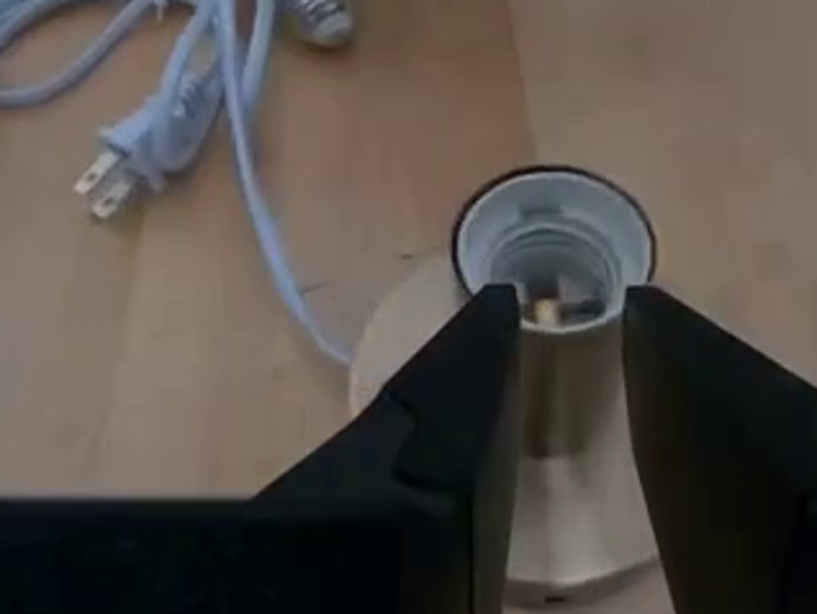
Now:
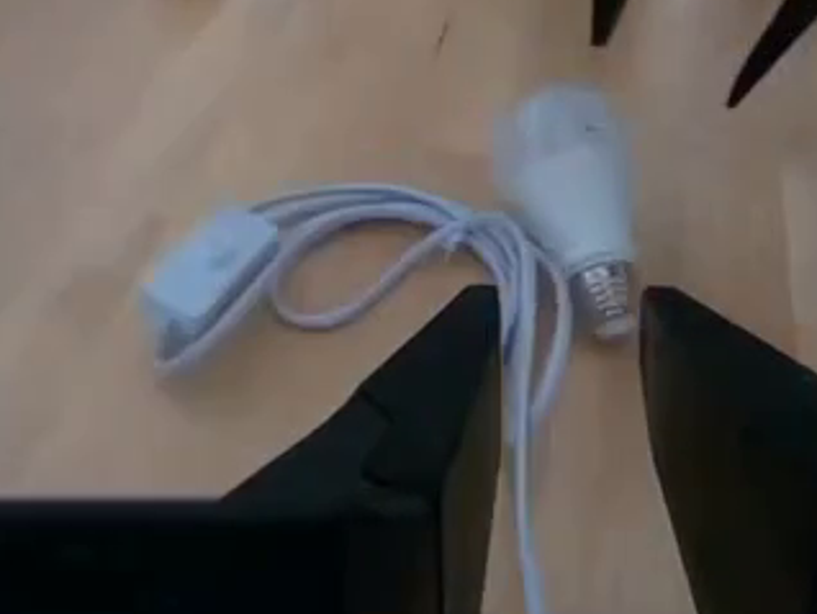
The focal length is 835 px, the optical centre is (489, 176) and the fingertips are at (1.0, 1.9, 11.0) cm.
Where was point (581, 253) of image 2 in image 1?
out of view
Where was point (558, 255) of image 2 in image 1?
out of view
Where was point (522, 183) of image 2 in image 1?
out of view
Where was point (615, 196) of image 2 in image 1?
out of view
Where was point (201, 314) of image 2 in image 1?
out of view
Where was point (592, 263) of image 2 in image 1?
out of view
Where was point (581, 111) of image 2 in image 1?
out of view
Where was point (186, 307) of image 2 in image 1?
out of view
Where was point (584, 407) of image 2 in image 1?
[308, 106]
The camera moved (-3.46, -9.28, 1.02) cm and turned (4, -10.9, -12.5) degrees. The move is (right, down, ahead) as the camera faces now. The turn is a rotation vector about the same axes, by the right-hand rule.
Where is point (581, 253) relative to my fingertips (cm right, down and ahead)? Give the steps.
Match in image 1: out of view, so can't triangulate
Estimated depth ≈ 30.6 cm
Right of the camera = (x − centre x) × depth / focal length = (581 − 489) × 30.6 / 835 = 3.4 cm
Down from the camera = (y − centre y) × depth / focal length = (253 − 176) × 30.6 / 835 = 2.8 cm
Offset = (right, down, depth) − fingertips = (3.4, 2.8, 30.6) − (1.0, 1.9, 11.0) = (2.4, 0.9, 19.6) cm
Between the fingers? no
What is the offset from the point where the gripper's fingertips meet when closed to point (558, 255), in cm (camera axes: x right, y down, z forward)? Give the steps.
Match in image 1: out of view, so can't triangulate
Estimated depth ≈ 31.6 cm
Right of the camera = (x − centre x) × depth / focal length = (558 − 489) × 31.6 / 835 = 2.6 cm
Down from the camera = (y − centre y) × depth / focal length = (255 − 176) × 31.6 / 835 = 3.0 cm
Offset = (right, down, depth) − fingertips = (2.6, 3.0, 31.6) − (1.0, 1.9, 11.0) = (1.6, 1.1, 20.6) cm
Between the fingers? no
